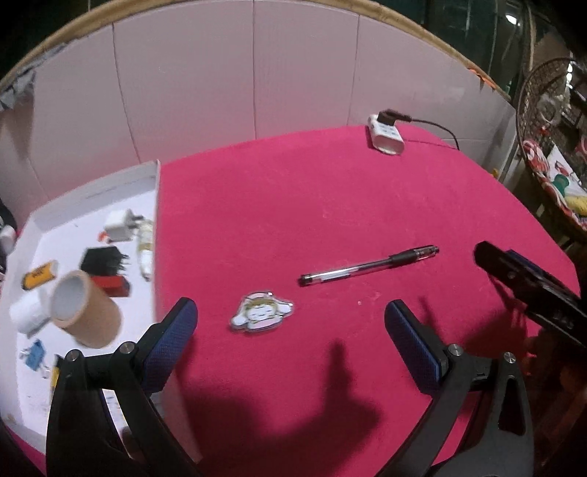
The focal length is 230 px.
depth reading for the surface at (175, 208): 23.0 cm.
depth reading for the surface at (111, 248): 16.4 cm.
depth reading for the surface at (310, 87): 31.7 cm.
depth reading for the surface at (255, 118): 32.1 cm.
depth reading for the surface at (335, 165): 29.8 cm.
